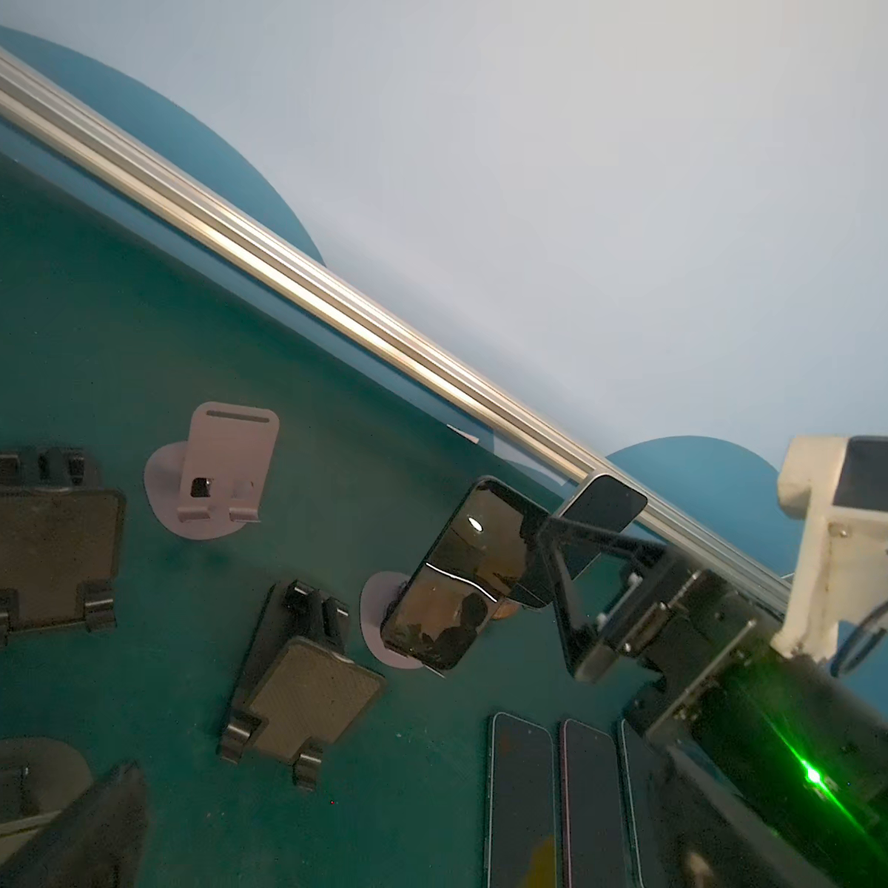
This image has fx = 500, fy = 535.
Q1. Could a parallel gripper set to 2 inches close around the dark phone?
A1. no

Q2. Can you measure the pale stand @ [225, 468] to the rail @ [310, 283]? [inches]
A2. 8.1 inches

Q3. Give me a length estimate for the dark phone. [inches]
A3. 5.7 inches

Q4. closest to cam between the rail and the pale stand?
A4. the pale stand

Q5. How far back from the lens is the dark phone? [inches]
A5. 13.9 inches

